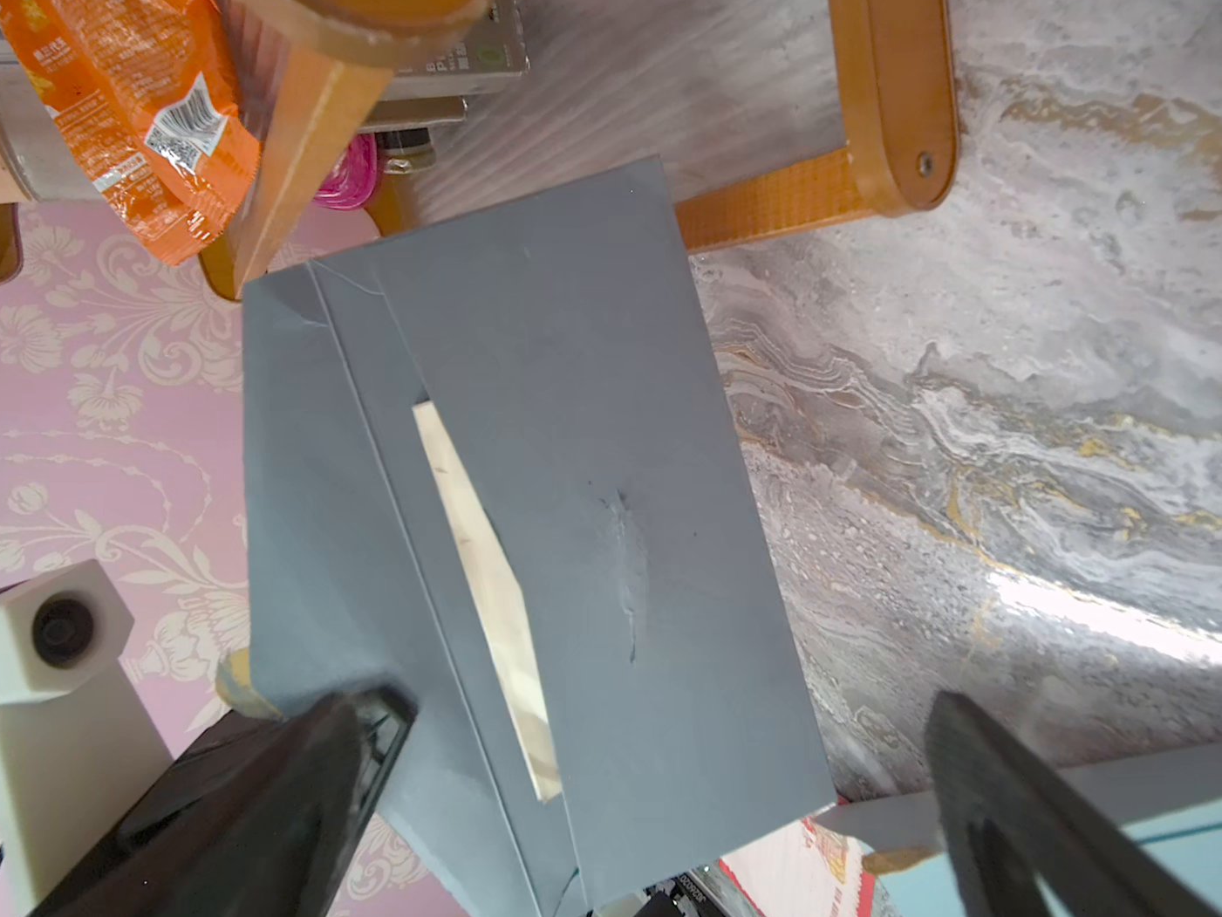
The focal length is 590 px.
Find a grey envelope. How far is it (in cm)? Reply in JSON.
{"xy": [616, 423], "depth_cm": 17.1}
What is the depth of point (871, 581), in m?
0.247
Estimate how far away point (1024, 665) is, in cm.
20.4
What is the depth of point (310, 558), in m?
0.178
